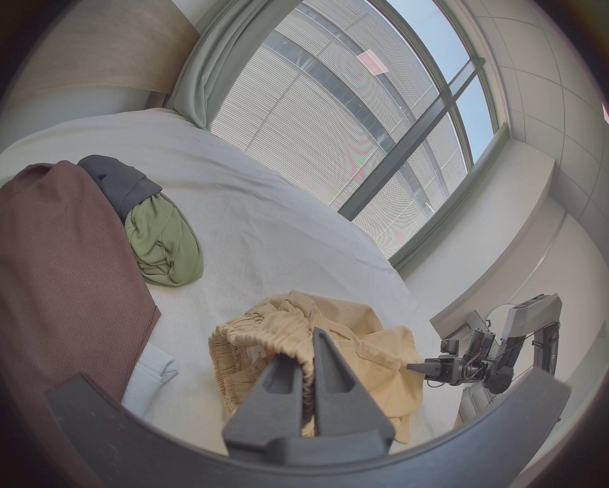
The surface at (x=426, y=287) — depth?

around 1.61 m

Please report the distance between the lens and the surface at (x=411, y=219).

around 1.69 m

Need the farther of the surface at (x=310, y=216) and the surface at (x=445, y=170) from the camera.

the surface at (x=445, y=170)

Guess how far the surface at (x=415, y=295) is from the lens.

around 1.68 m

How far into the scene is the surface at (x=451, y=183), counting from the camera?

around 1.50 m

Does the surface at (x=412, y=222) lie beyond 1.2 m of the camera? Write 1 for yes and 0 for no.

1

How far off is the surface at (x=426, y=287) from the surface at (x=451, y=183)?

around 1.30 m

